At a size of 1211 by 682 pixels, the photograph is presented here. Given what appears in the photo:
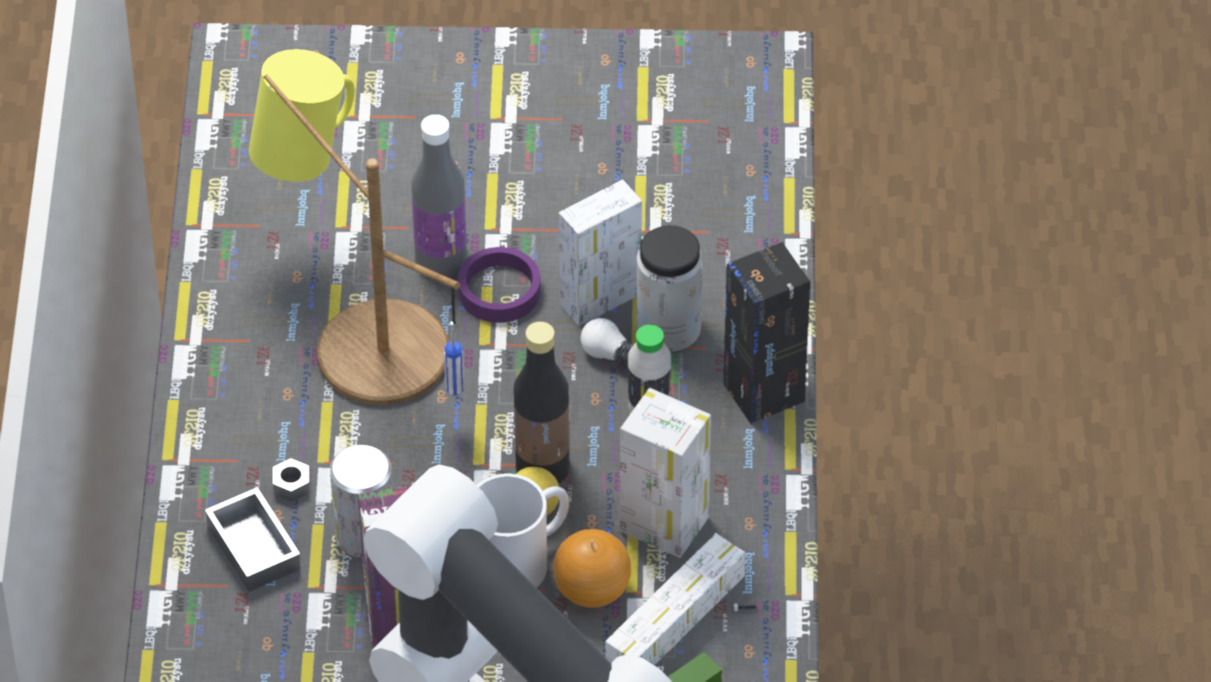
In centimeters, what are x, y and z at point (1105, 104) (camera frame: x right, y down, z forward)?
(71.8, -34.0, 690.2)

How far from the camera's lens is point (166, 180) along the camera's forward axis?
6.813 metres

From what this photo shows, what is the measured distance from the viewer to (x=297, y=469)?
17.307 ft

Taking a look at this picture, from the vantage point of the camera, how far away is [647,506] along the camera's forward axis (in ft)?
16.989

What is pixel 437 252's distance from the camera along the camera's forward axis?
17.817ft

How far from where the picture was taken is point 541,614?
15.542 ft

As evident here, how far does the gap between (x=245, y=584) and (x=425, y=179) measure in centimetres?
50.8

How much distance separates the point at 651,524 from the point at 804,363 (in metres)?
0.263

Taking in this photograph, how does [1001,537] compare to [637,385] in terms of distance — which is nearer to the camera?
[637,385]

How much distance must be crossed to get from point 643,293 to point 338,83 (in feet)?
1.350

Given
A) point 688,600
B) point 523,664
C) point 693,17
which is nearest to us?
point 523,664

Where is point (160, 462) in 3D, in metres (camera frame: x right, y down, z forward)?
(-0.492, 0.134, 5.302)

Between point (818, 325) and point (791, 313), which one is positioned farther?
point (818, 325)

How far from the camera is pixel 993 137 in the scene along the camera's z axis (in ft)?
22.514

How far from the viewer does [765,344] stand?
523.9 cm

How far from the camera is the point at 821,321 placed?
664.4 cm

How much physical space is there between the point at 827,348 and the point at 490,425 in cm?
135.3
